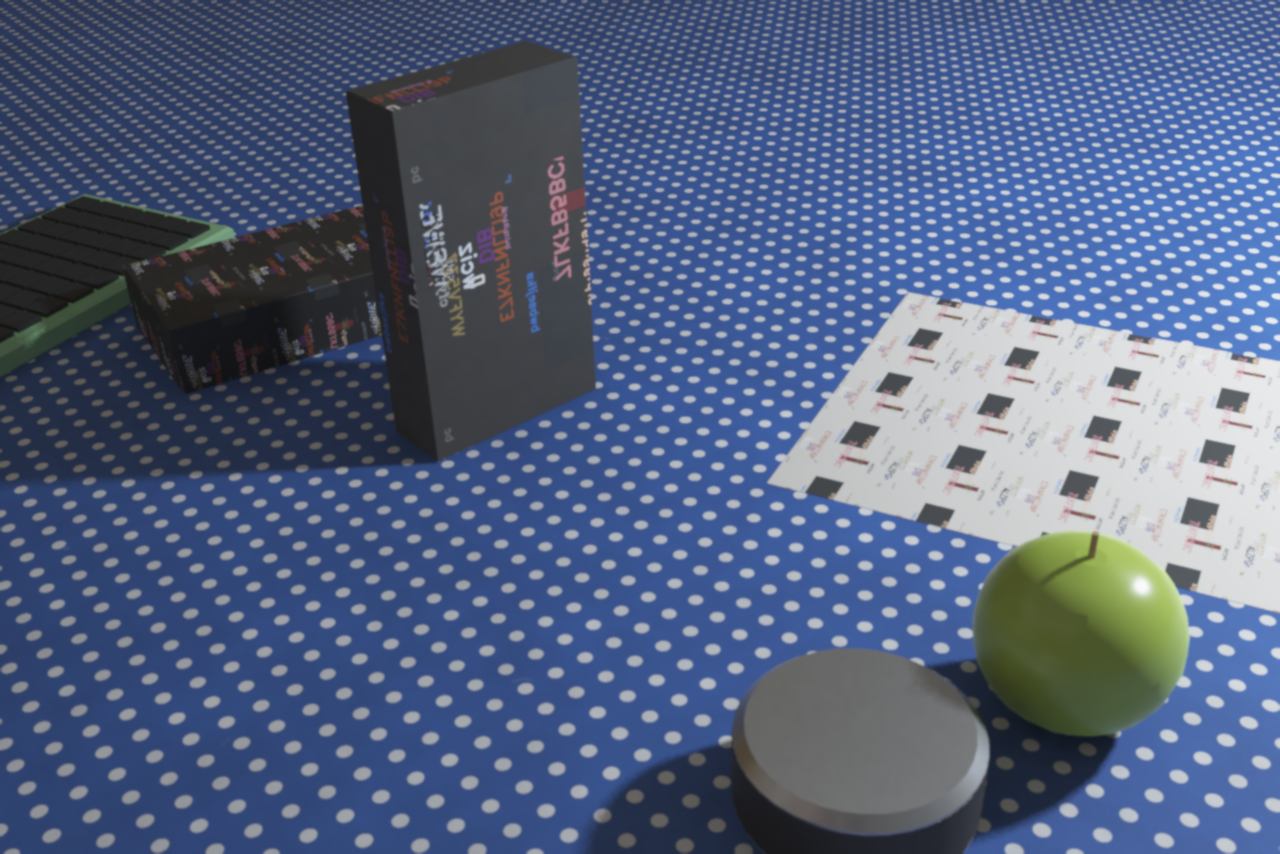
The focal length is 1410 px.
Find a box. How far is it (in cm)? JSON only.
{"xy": [257, 299], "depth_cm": 73.9}
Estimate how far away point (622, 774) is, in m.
0.50
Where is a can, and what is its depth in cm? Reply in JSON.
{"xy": [857, 758], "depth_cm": 45.6}
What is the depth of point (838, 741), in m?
0.46
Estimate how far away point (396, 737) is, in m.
0.52
